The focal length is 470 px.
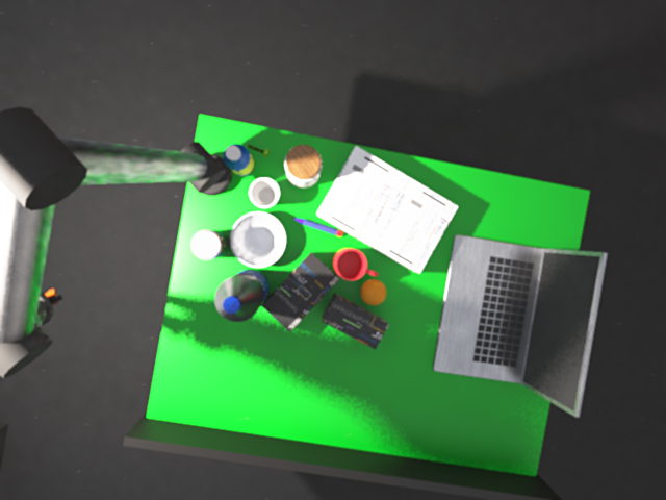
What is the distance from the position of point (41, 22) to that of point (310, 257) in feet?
4.90

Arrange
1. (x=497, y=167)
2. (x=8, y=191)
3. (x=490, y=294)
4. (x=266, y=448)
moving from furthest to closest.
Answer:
(x=497, y=167)
(x=490, y=294)
(x=266, y=448)
(x=8, y=191)

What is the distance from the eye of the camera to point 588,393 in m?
1.90

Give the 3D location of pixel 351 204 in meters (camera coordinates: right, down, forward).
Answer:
(0.042, -0.105, 1.080)

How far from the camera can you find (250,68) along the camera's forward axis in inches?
69.98

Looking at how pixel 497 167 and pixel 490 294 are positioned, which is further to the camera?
pixel 497 167

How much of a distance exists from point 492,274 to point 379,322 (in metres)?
0.32

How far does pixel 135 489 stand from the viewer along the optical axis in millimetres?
1794

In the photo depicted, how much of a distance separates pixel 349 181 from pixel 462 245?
32.4 cm

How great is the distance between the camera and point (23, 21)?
1720mm

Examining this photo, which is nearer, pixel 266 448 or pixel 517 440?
pixel 266 448

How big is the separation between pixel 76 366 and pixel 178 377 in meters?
0.89

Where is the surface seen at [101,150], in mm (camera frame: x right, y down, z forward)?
(-290, -124, 583)

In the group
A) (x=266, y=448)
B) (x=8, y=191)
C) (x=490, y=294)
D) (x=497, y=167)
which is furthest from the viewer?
(x=497, y=167)

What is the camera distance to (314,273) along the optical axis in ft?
3.52

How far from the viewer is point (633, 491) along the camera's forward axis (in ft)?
6.31

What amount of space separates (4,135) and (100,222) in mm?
1413

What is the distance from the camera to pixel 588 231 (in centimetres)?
188.1

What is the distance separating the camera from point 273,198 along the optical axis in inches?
44.08

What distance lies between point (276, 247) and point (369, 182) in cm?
27.0

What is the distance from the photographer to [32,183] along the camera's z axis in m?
0.46

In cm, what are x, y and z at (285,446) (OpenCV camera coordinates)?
(-11.2, 46.4, 110.1)

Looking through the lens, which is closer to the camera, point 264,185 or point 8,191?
point 8,191
